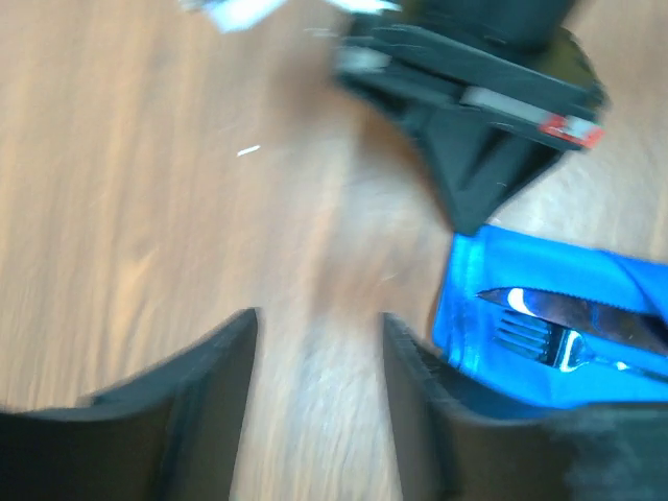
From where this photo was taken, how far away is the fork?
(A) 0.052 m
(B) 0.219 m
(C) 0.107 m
B
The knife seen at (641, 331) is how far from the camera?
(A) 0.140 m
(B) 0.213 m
B
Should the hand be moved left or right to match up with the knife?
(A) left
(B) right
B
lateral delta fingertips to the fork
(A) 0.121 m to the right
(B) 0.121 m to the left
A
